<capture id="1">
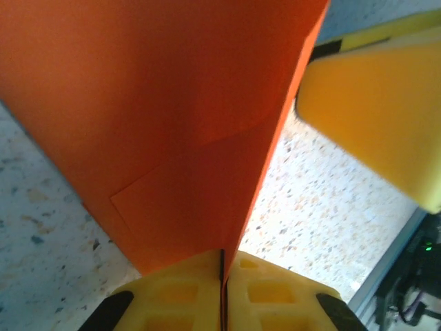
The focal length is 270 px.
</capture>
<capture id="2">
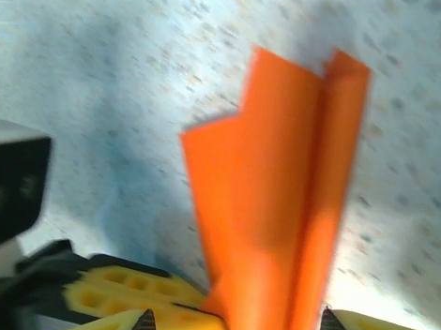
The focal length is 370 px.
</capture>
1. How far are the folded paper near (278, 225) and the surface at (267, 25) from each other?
2.4 in
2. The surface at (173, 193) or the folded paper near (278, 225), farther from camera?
the surface at (173, 193)
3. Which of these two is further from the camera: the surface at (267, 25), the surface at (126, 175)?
the surface at (126, 175)
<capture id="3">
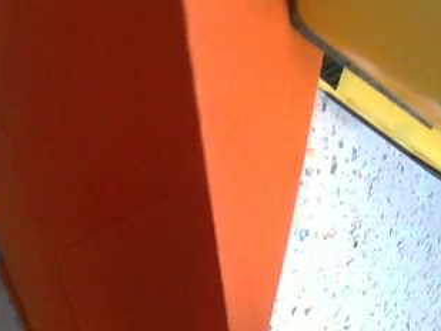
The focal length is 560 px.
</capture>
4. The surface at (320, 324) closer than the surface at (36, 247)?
no
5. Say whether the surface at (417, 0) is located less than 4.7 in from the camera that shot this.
yes
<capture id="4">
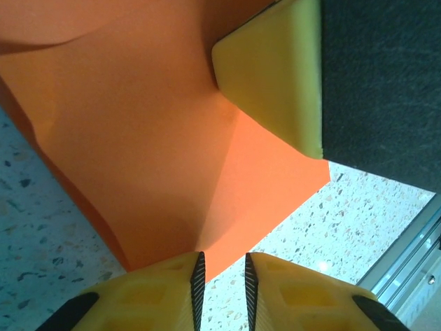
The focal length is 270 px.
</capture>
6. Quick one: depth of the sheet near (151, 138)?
3.1 in
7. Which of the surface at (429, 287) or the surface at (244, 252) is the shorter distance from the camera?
the surface at (244, 252)
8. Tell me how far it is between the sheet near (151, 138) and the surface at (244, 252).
2.6 in
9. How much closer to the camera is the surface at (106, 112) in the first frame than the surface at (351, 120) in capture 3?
2.6 in
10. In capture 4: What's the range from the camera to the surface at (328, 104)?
2.2 in
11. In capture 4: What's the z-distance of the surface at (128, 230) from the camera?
3.3 in
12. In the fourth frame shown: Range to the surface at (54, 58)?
2.4 in
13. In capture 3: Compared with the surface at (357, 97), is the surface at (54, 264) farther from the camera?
no
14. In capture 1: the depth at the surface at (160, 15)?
3.0 in
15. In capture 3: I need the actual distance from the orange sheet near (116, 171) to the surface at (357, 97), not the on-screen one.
2.1 in
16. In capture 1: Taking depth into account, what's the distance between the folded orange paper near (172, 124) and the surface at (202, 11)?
1.4 in
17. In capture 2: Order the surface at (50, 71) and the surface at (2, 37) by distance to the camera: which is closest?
the surface at (50, 71)
